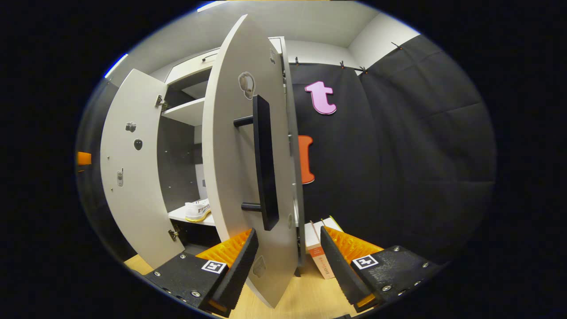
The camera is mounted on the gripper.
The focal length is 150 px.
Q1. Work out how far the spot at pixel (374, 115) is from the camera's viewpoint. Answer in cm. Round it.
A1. Looks like 74 centimeters.

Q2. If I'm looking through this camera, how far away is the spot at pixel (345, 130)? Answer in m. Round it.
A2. It's roughly 0.73 meters from the lens.

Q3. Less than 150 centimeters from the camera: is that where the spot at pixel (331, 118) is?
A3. yes

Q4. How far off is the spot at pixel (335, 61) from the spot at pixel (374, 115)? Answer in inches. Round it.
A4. Looks like 24 inches.

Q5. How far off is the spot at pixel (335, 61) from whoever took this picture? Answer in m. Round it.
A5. Its depth is about 0.81 meters.

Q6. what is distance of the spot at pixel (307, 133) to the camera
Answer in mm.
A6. Around 728 millimeters.

